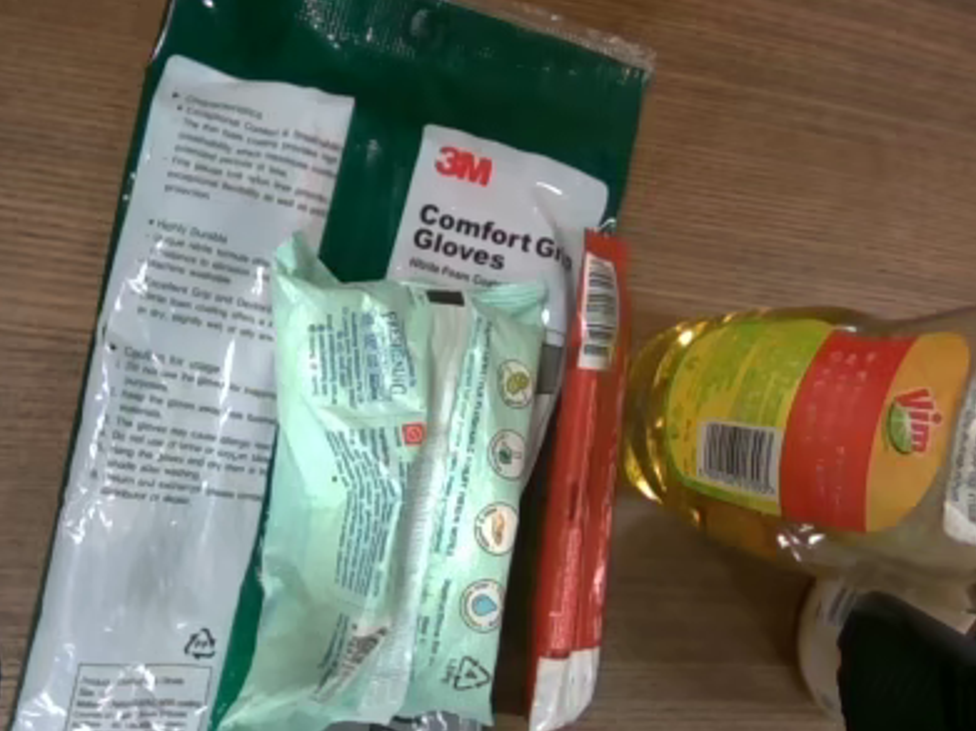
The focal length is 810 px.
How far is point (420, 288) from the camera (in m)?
0.20
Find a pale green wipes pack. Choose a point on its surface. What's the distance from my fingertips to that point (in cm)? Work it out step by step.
Where the fingertips would meet: pixel (412, 646), depth ≈ 9.5 cm
Pale green wipes pack: pixel (408, 358), depth ≈ 19.4 cm
Forward = object depth − fingertip depth = 19.4 − 9.5 = 9.9 cm
Right of the fingertips ≈ -0.2 cm
Down from the fingertips ≈ -3.4 cm
Distance = √(forward² + right² + down²) = √(9.9² + (-0.2)² + (-3.4)²) = 10.5 cm
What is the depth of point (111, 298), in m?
0.20
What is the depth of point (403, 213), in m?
0.22
